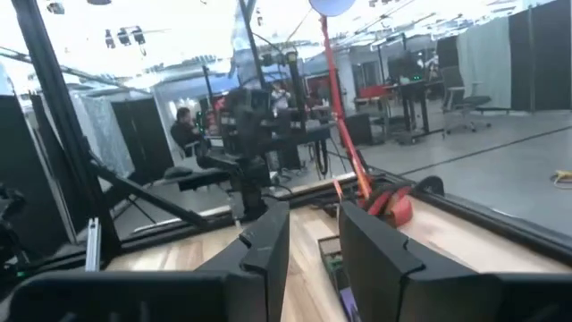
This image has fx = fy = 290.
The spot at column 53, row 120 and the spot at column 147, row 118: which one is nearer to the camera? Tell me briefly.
the spot at column 53, row 120
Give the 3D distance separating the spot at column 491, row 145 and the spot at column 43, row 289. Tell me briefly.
Estimated: 4.49m.
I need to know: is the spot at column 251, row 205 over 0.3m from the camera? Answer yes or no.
Yes.
